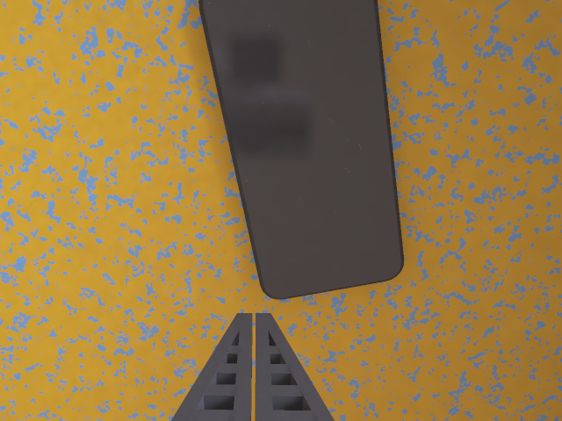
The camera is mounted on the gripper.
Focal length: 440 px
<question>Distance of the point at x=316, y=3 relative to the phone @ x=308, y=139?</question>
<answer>Approximately 5.6 cm.</answer>
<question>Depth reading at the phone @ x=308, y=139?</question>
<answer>Approximately 19.9 cm.</answer>
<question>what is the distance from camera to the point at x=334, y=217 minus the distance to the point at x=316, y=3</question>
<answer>Approximately 3.0 cm.</answer>
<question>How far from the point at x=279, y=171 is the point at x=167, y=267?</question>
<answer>Approximately 7.8 cm.</answer>
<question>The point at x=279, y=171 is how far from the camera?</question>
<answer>Approximately 20.3 cm.</answer>
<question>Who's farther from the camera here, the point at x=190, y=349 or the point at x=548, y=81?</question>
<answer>The point at x=190, y=349.</answer>
